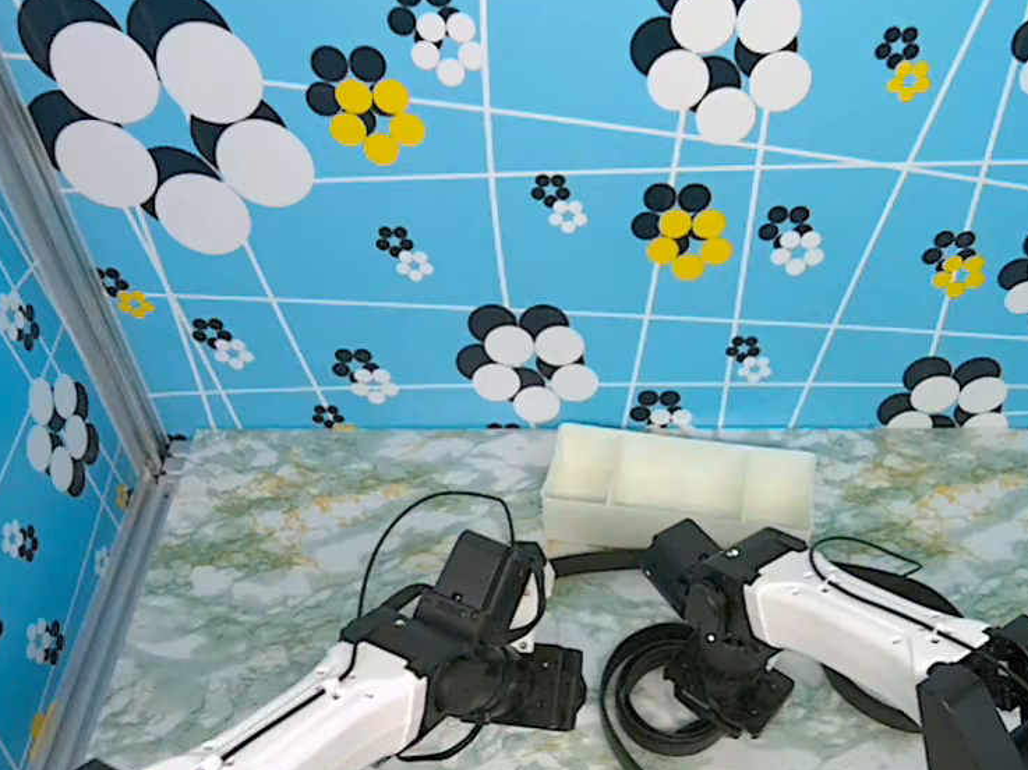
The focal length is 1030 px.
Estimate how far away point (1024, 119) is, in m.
0.96
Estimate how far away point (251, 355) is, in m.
1.17
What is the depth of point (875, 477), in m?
1.20
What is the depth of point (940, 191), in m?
1.01
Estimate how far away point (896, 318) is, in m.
1.14
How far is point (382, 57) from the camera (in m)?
0.91
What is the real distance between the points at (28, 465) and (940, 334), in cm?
97.4
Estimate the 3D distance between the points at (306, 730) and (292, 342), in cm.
71.6
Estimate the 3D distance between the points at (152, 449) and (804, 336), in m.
0.79
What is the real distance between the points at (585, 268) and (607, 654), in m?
0.41
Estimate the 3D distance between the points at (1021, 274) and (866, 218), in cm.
18.9
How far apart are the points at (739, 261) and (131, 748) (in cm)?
78.1
